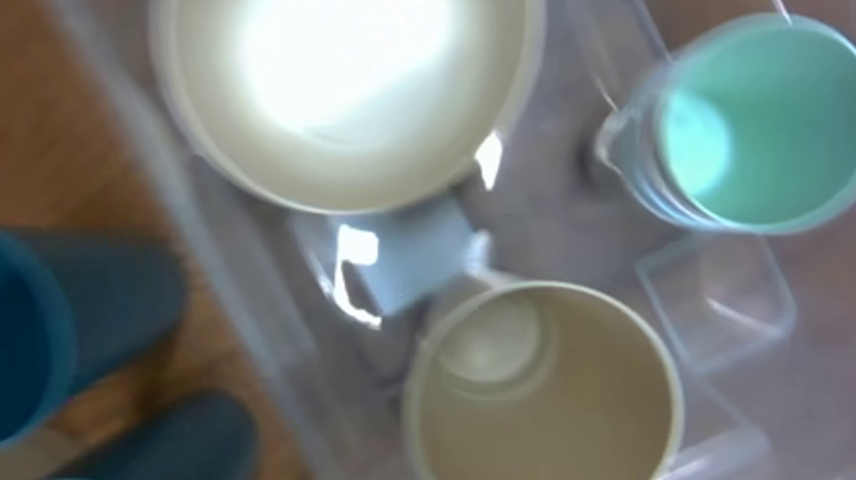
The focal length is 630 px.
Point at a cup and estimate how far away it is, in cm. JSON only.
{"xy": [742, 142], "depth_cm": 29.5}
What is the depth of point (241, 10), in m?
0.32
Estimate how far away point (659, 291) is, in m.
0.37
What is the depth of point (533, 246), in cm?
37.5
